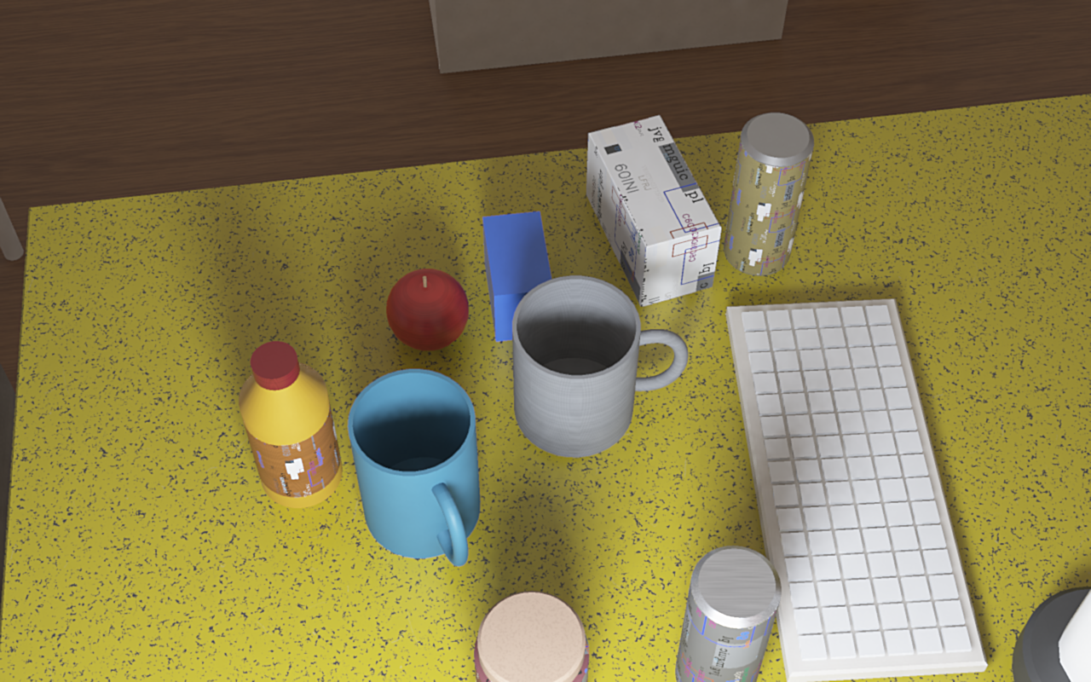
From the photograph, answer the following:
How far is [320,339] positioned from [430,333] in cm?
9.7

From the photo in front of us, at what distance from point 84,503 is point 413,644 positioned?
0.260 metres

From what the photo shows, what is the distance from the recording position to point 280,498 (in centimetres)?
104.9

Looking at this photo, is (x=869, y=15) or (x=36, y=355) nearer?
(x=36, y=355)

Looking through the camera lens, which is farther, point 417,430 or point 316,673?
point 417,430

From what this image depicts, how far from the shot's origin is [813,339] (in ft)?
3.685

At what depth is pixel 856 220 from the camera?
1.214 meters

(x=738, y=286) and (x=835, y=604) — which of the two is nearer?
(x=835, y=604)

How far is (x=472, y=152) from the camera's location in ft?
7.791

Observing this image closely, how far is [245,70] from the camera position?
2481 millimetres

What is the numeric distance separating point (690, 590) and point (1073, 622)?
0.824 ft

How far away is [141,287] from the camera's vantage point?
1171 mm

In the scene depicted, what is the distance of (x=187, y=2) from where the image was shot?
8.457 feet

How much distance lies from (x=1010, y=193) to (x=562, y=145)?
1.220 m

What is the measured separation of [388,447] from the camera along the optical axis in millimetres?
1050

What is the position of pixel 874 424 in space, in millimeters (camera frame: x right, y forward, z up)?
(236, 1079, -60)

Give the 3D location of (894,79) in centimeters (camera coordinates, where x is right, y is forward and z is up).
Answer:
(57.5, 247.4, 43.1)

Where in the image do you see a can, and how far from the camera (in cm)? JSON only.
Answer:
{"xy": [767, 193], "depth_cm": 109.7}
